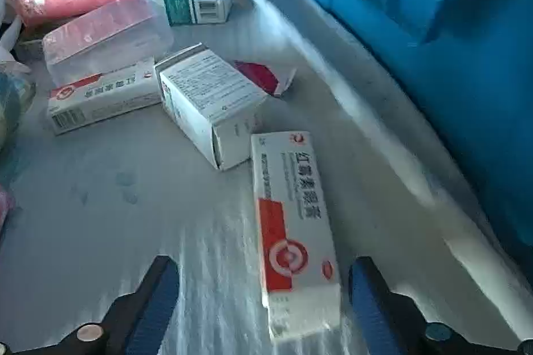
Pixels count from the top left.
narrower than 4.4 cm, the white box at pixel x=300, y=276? yes
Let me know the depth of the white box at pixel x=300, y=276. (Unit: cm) ~10.2 cm
